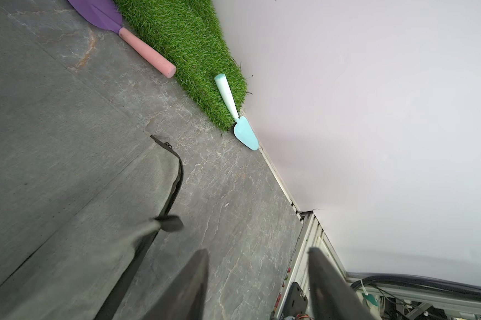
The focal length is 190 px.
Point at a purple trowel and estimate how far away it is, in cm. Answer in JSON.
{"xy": [92, 4], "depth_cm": 30.5}
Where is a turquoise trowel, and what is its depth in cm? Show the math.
Location: (243, 131)
Edges: (215, 76), (252, 149)
Apparent size = √((252 - 215)² + (149 - 76)²) = 82 px
Real size ≈ 19.1 cm
Distance from the camera = focal length × real size / apparent size = 190 × 19.1 / 82 = 44.3 cm
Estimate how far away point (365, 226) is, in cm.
58.2
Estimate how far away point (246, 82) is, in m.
0.530
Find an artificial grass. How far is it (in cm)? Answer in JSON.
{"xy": [173, 19], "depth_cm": 37.3}
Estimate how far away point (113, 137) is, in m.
0.285
